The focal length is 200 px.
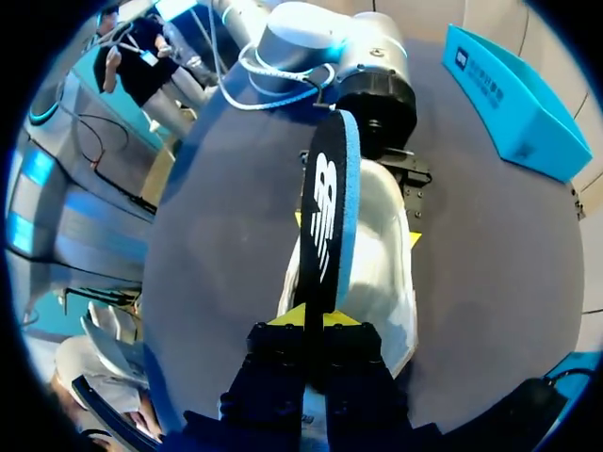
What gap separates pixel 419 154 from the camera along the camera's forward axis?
23.9 centimetres

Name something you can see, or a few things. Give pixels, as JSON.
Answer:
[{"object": "black-and-blue insole", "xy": [327, 212]}]

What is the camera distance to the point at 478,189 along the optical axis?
0.208 metres

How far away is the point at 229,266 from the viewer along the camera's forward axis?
240mm

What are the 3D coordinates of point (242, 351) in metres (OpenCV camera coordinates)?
(-0.091, 0.151, 0.205)

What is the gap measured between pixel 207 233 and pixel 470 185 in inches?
15.24

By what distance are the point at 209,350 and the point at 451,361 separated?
0.315m

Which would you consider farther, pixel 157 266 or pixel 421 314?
pixel 157 266

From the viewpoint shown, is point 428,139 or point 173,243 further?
point 173,243

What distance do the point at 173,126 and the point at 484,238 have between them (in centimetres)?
157.4

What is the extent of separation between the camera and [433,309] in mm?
182

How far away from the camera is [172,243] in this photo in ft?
0.887

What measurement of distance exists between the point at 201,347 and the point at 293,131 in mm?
359

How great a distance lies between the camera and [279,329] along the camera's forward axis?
0.275ft

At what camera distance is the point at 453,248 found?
0.645ft

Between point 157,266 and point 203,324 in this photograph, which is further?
point 157,266

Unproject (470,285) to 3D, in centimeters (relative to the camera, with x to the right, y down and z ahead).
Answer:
(18.8, 6.5, 17.9)

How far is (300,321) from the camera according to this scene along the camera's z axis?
9.2cm
